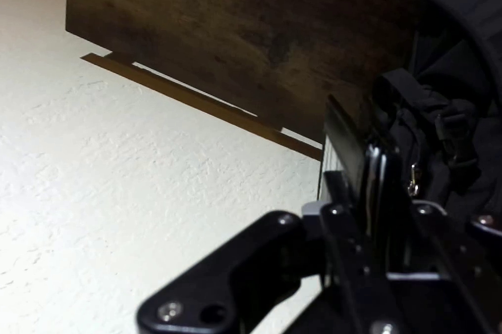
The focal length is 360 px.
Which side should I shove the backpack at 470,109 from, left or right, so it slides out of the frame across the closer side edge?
Left.
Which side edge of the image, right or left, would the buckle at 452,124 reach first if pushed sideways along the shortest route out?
Right.
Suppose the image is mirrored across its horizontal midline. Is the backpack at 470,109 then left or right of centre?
Right.
